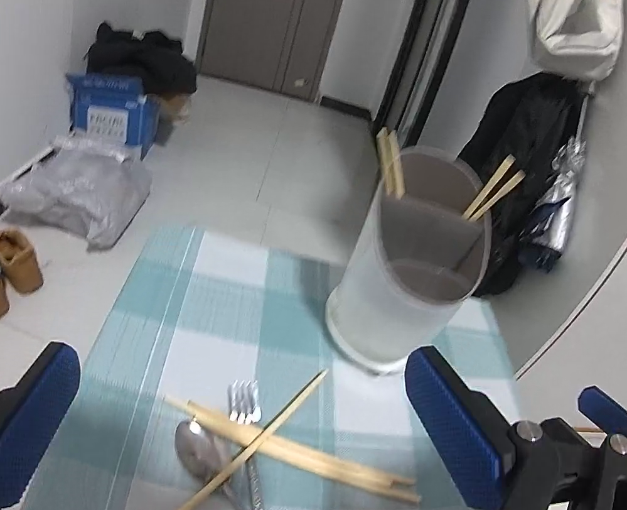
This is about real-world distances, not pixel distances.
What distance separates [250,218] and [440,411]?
113.4 cm

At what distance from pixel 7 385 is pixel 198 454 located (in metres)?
0.570

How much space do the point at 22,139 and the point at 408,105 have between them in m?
1.554

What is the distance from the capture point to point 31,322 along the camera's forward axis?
0.638m

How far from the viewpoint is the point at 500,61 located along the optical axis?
2.707 feet

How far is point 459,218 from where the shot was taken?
317 mm

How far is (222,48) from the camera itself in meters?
2.178

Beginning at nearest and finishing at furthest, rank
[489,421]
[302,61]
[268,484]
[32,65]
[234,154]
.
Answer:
[489,421] → [268,484] → [32,65] → [234,154] → [302,61]

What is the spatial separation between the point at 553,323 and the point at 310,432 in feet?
1.593

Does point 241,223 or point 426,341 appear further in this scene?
point 241,223

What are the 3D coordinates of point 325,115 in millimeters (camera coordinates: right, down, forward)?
(92, -836, 2253)

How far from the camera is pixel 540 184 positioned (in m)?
0.558

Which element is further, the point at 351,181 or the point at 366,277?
the point at 351,181

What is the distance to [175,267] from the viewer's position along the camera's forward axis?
362 millimetres

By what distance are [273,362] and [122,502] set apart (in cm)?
17.0

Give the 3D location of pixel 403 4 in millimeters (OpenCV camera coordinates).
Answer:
(614, -1470, 1941)

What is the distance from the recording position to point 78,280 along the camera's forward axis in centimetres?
77.3

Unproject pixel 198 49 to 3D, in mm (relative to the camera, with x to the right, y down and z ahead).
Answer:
(-683, -1313, 2141)

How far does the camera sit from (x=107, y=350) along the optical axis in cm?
26.6

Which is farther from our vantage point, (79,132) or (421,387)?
(79,132)

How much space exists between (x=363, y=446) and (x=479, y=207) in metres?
0.223

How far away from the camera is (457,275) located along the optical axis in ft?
1.077

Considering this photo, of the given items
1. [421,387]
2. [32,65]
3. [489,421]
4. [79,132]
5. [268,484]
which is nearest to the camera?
[489,421]
